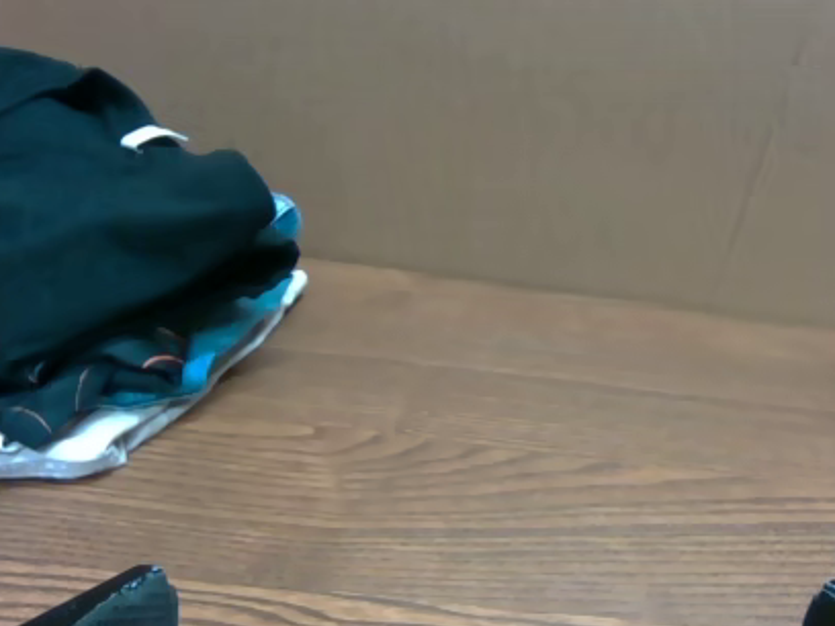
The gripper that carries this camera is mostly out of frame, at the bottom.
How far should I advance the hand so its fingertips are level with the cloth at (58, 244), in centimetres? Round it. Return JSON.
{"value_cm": 23}

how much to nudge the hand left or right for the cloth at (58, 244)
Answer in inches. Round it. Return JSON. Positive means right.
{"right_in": -8}

